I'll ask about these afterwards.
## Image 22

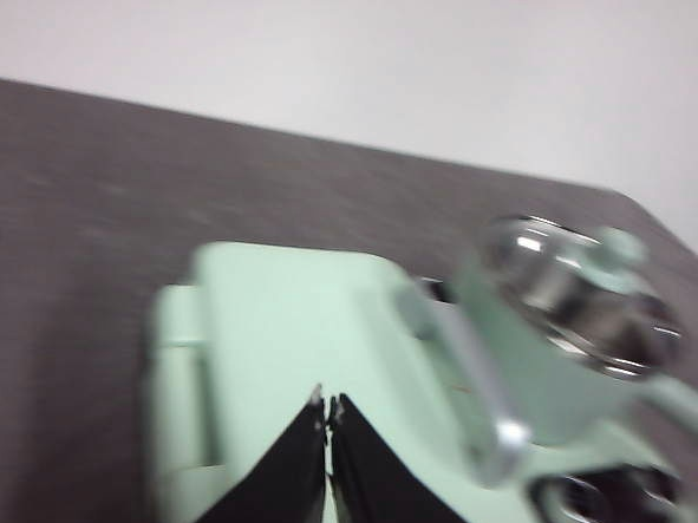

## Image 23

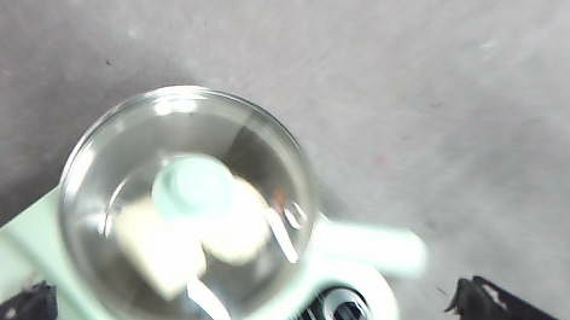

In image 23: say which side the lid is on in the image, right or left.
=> left
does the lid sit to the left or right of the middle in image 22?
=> right
